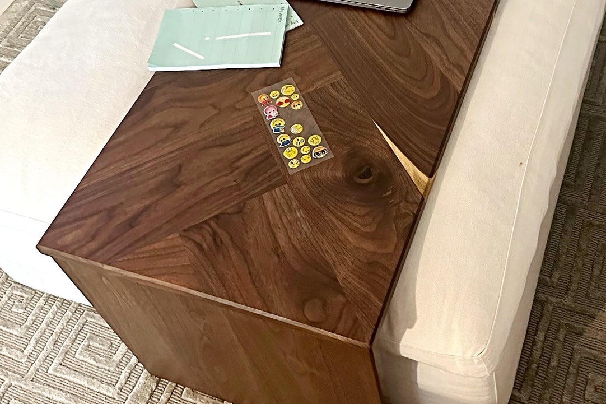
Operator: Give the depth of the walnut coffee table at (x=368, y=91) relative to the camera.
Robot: 169.4 centimeters
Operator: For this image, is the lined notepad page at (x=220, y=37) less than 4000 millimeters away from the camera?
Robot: yes
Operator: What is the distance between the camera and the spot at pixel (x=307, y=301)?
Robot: 150.0 centimeters
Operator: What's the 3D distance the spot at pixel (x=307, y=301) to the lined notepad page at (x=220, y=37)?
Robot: 48.5 centimeters
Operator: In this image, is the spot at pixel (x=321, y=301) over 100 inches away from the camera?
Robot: no
